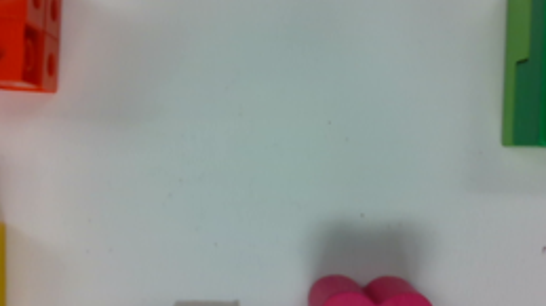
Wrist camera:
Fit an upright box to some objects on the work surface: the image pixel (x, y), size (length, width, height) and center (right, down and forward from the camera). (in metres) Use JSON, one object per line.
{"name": "red cube block", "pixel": [49, 81], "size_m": [0.018, 0.002, 0.016], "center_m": [-0.077, -0.030, 0.226]}

